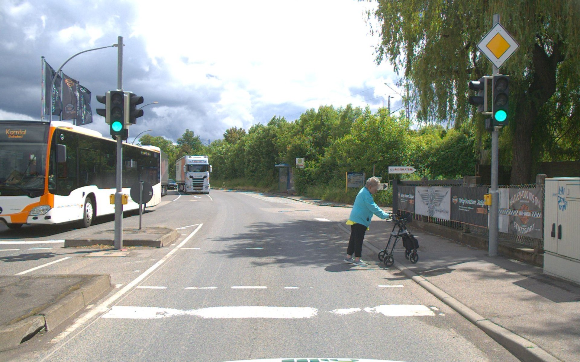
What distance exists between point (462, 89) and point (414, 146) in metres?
16.1

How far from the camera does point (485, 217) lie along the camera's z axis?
401 inches

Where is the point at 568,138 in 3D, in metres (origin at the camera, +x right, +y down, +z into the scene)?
(12.22, -1.71, 21.74)

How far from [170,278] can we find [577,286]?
565 centimetres

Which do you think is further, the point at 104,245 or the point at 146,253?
the point at 104,245

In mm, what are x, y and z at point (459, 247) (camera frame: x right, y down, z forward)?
(3441, 1383, 10179)

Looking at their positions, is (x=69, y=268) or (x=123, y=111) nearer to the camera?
(x=69, y=268)

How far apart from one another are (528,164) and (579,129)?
7.78 feet

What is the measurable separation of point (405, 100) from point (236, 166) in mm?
58461

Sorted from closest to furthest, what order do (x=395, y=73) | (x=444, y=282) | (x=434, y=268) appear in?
(x=444, y=282) → (x=434, y=268) → (x=395, y=73)

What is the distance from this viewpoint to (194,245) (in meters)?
11.0

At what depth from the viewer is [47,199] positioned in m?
12.7

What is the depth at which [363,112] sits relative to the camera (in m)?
42.2

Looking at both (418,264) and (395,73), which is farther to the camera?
(395,73)

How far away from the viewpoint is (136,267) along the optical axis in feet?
27.3

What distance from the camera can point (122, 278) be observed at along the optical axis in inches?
291

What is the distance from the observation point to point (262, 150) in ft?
206

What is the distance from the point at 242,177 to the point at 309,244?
68.5 m

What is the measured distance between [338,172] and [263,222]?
2434 centimetres

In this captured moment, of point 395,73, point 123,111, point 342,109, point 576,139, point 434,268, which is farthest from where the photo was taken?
point 342,109

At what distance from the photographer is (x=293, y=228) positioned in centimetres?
1489

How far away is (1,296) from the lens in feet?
18.1

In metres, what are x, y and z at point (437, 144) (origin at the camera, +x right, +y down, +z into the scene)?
(11.01, -2.45, 37.71)
